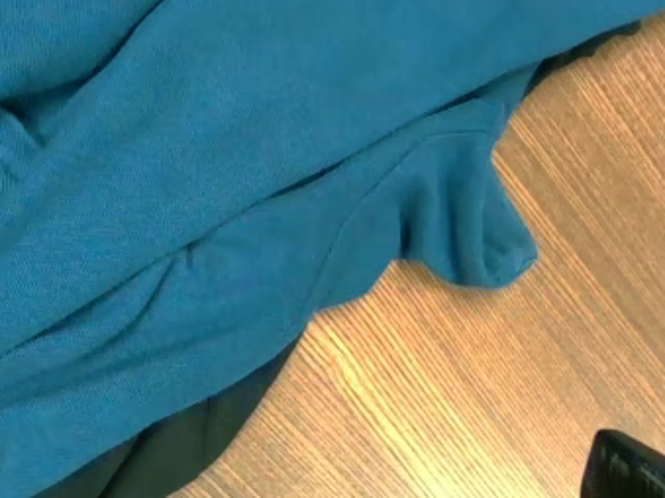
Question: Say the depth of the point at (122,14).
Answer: 208 mm from the camera.

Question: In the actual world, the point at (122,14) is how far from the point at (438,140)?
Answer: Somewhere around 123 mm.

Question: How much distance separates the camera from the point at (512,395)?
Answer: 319 mm, roughly.

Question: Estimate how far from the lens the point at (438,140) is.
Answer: The point at (438,140) sits about 246 mm away.

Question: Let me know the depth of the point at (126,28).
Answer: It's about 210 mm away.

